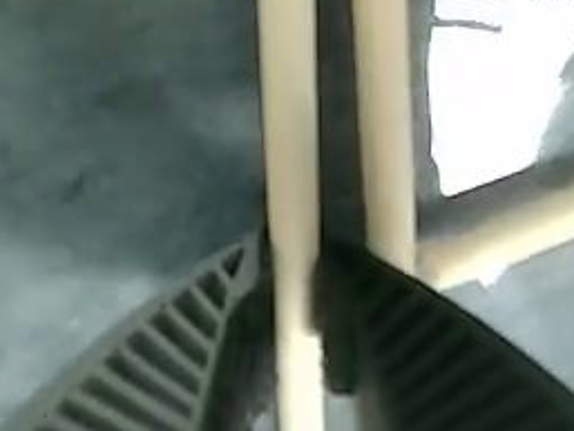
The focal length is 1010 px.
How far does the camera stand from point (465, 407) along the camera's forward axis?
0.318 feet

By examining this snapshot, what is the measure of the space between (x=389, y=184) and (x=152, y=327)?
0.031 meters

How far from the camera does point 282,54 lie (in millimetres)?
108

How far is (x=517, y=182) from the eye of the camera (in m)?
0.118

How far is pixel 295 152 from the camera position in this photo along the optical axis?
0.114 m

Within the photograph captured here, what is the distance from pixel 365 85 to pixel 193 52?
19 millimetres

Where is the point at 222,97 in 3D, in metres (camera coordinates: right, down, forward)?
(-0.007, -0.013, 0.110)

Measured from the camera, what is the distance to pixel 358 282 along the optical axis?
0.114m

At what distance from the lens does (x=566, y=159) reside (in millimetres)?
116

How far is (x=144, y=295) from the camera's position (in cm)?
12.1

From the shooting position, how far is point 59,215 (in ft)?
0.376

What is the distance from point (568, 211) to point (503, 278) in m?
0.012

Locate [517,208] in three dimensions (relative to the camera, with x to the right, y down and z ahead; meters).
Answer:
(0.027, -0.001, 0.120)

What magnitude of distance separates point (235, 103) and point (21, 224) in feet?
0.089

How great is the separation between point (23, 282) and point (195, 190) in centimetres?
2.2

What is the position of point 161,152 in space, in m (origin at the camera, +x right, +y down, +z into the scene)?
(-0.014, -0.007, 0.112)

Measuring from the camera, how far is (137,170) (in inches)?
4.44
